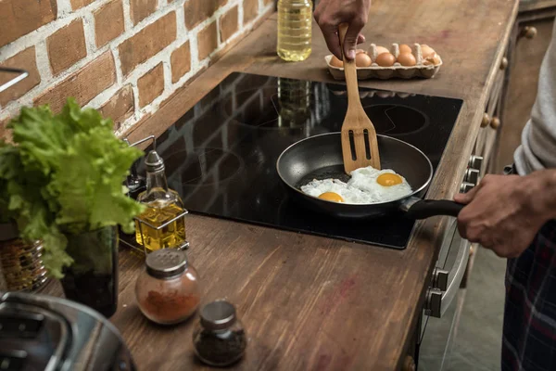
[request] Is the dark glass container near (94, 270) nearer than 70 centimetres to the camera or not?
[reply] No.
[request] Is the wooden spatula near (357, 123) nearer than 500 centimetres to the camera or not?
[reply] Yes.
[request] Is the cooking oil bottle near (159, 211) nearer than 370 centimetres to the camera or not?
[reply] Yes.
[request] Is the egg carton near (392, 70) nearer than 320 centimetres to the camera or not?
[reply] Yes.
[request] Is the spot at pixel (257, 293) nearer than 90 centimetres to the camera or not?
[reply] No.
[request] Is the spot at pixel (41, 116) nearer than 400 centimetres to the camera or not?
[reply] Yes.
